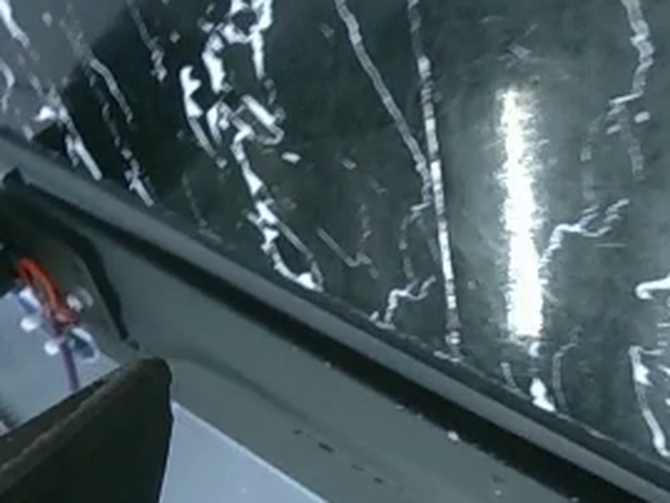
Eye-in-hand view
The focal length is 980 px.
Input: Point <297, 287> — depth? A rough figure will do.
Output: 37 centimeters
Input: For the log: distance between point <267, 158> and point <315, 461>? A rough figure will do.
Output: 19 centimeters
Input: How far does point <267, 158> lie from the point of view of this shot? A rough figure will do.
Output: 32 centimeters
